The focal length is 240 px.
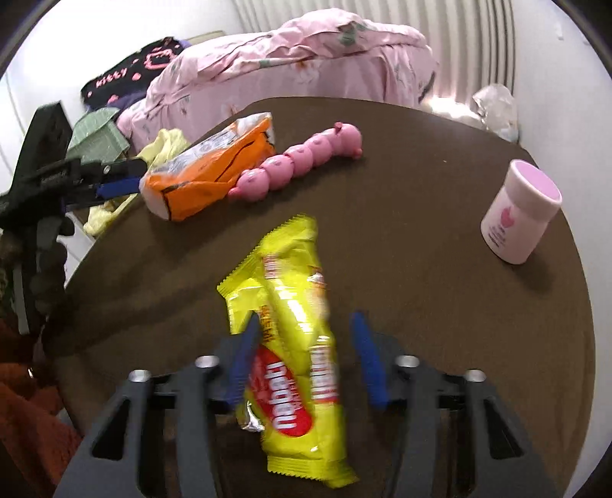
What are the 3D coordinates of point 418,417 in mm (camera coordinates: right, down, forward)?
(31, 45, 50)

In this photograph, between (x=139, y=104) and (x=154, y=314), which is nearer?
(x=154, y=314)

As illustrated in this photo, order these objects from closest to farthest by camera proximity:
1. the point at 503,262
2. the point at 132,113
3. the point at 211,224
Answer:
the point at 503,262
the point at 211,224
the point at 132,113

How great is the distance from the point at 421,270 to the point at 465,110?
2257 mm

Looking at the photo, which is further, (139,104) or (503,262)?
(139,104)

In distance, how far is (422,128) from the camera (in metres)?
0.271

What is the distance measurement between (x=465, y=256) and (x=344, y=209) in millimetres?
100

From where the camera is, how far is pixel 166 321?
13.8cm

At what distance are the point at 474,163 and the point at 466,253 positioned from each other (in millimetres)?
157

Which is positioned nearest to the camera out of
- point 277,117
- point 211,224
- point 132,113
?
point 211,224

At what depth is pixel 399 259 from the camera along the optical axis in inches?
5.87

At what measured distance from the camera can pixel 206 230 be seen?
0.187 m

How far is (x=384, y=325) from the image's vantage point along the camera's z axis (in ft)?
0.405

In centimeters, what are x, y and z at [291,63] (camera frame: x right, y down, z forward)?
(-3.6, -46.9, 43.0)

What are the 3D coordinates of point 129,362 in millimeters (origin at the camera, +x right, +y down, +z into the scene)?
(-125, 74, 120)

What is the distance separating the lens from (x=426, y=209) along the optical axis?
176mm

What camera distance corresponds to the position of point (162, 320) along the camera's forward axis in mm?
139

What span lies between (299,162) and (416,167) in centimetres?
12.1

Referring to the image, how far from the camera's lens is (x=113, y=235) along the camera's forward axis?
0.687 feet

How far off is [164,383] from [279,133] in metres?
0.306

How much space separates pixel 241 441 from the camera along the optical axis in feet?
0.296

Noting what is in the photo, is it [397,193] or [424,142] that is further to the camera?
[424,142]

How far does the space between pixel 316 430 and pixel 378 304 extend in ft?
0.256
